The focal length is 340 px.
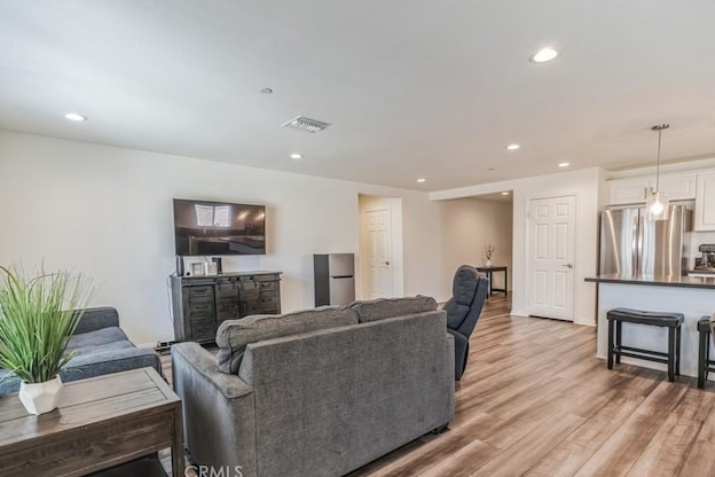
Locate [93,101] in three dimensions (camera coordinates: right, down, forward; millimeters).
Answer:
(-2074, -1074, 2668)

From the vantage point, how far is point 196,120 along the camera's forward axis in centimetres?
313

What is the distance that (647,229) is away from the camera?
483 cm

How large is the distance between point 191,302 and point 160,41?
2912mm

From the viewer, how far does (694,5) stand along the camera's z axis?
1.67 m

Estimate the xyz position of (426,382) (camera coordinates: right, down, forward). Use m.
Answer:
(0.44, 0.92, 2.19)

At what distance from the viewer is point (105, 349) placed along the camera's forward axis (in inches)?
102

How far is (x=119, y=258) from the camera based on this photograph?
3.98 m

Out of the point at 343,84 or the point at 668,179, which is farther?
the point at 668,179

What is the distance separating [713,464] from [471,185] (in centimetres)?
525

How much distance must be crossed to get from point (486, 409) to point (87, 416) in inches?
98.5

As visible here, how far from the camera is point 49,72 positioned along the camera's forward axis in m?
2.21

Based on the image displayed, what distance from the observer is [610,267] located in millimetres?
5094

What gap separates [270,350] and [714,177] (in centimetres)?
597

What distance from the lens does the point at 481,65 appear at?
219 centimetres

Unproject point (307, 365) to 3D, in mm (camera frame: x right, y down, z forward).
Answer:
(-247, 624, 1687)

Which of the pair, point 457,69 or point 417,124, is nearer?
point 457,69

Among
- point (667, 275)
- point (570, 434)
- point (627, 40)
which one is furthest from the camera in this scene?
point (667, 275)

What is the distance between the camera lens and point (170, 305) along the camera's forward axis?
4.30 m

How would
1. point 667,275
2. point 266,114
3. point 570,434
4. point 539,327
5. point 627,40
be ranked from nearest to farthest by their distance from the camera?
1. point 627,40
2. point 570,434
3. point 266,114
4. point 667,275
5. point 539,327

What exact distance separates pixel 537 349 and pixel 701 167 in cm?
365

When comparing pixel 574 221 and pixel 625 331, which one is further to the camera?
pixel 574 221

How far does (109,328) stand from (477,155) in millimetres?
4516
